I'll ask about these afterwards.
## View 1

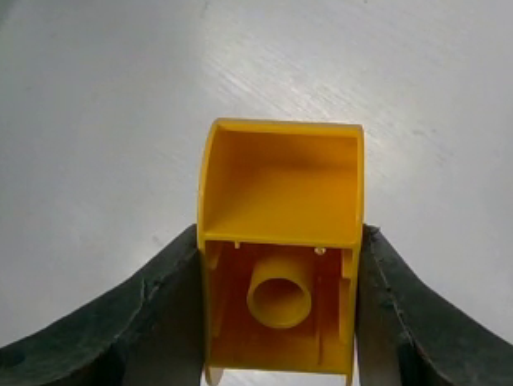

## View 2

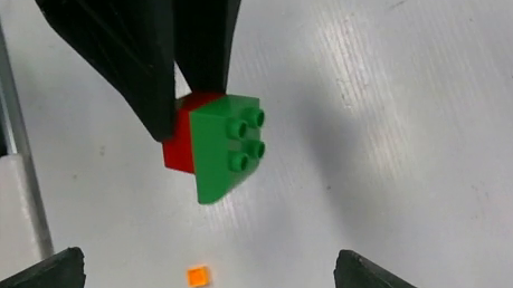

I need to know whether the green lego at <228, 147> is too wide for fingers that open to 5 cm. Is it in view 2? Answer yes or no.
No
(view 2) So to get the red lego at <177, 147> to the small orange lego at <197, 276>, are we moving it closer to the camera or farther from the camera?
Farther
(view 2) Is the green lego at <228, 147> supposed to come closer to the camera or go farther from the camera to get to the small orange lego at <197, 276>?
Farther
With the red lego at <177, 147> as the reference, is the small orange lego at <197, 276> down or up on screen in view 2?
Down
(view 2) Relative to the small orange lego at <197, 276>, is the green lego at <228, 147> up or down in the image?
Up
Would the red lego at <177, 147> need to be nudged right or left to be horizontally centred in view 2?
Right
